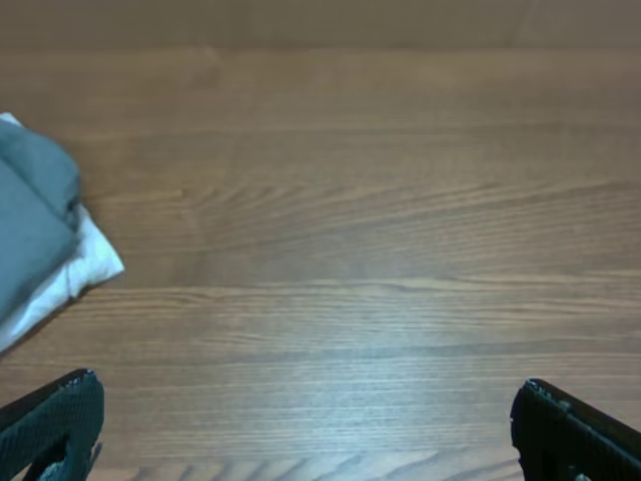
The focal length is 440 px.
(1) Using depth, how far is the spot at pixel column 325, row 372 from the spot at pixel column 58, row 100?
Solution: 478 millimeters
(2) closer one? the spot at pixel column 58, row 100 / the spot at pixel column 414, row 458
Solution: The spot at pixel column 414, row 458
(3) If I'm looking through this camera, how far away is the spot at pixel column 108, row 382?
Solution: 382 millimeters
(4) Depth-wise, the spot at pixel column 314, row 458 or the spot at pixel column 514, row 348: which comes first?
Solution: The spot at pixel column 314, row 458
